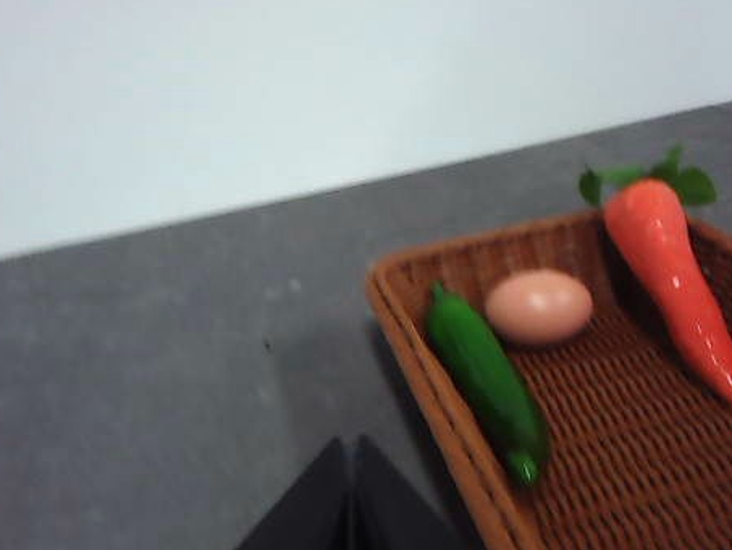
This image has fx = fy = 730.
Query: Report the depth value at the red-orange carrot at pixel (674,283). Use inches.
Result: Somewhere near 15.3in.
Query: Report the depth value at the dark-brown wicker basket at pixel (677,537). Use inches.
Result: Somewhere near 11.6in.
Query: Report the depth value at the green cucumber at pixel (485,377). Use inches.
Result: Somewhere near 14.2in.
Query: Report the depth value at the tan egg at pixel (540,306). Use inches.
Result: Somewhere near 15.8in.
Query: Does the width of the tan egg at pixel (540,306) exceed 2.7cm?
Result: Yep.
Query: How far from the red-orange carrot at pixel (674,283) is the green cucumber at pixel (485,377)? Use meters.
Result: Close to 0.118m.
